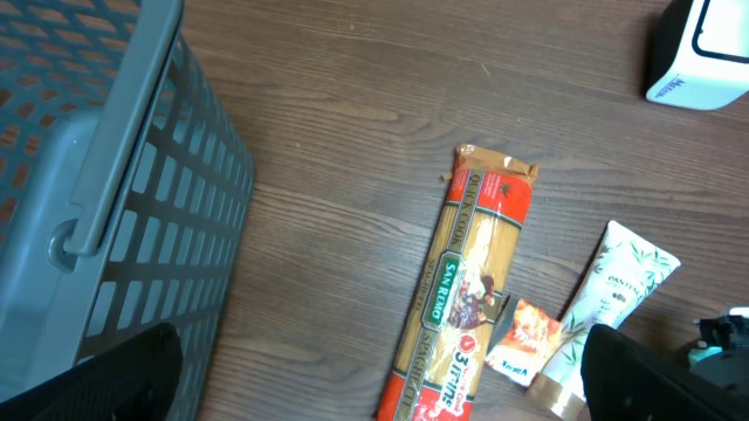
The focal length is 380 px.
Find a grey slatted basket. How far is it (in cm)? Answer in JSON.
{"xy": [125, 161], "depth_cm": 15.9}
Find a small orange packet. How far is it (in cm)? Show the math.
Location: (523, 343)
Endpoints: (505, 375), (540, 308)
Apparent span = √((540 - 505)² + (375 - 308)²) = 76 px
Physical span ≈ 7.4 cm
Distance = focal length · physical span / apparent span = 380 · 7.4 / 76 = 37.0 cm
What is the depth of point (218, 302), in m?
0.363
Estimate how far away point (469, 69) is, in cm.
45.6
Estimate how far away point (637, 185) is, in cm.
43.1
